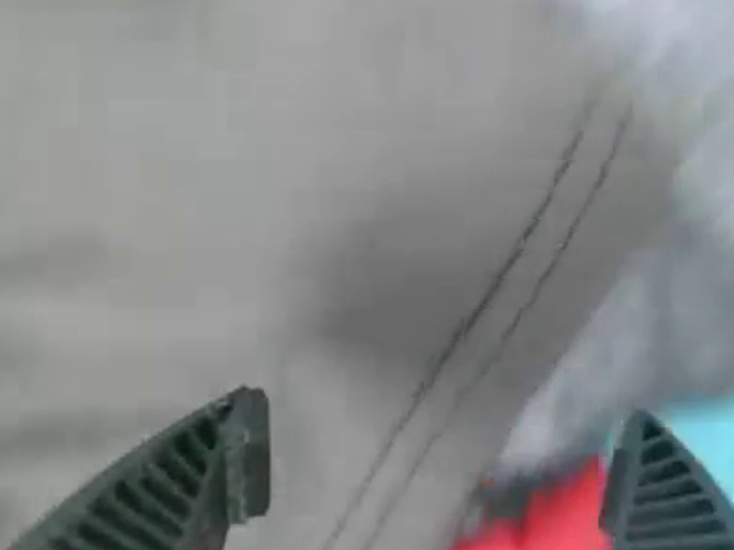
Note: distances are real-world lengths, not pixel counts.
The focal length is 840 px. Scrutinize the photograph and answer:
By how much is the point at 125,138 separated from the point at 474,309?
0.082 m

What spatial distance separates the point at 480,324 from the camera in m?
0.183

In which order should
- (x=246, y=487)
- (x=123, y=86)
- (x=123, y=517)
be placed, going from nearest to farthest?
(x=123, y=517)
(x=246, y=487)
(x=123, y=86)

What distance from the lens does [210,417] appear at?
0.399ft

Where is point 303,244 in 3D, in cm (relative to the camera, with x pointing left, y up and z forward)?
(1.3, 0.6, 17.7)

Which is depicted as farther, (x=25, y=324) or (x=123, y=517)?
(x=25, y=324)

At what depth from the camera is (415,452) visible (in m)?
0.186

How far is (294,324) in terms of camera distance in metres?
0.179

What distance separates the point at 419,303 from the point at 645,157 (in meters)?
0.058

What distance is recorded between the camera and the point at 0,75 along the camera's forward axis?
0.540 ft

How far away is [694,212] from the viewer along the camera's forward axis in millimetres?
185

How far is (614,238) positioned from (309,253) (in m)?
0.066

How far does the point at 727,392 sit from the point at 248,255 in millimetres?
111

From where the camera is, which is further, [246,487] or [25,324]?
[25,324]

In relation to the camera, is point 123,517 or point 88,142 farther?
point 88,142

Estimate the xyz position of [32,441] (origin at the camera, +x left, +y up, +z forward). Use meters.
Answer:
(0.071, -0.035, 0.175)

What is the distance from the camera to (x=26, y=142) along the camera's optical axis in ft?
0.548

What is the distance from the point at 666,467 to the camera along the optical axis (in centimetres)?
11.4

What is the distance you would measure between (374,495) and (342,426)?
0.057ft

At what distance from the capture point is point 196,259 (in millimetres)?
174

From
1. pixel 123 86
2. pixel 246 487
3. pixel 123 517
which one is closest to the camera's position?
pixel 123 517

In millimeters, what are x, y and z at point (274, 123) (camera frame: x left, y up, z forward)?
(19, 31, 172)

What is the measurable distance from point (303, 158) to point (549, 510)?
3.41 inches
